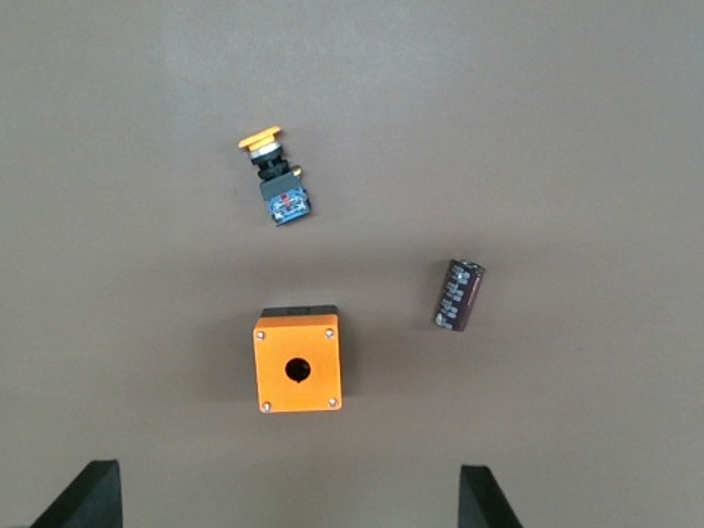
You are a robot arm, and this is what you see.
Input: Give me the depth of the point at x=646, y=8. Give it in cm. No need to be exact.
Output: Its depth is about 50 cm.
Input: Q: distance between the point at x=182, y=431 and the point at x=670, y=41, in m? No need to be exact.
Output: I get 0.58 m.
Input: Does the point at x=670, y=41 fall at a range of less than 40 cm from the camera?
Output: Nope.
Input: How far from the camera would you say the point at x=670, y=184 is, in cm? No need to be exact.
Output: Estimated at 53 cm.
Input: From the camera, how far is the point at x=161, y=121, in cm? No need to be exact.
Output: Approximately 51 cm.
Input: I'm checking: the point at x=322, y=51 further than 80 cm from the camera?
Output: Nope.
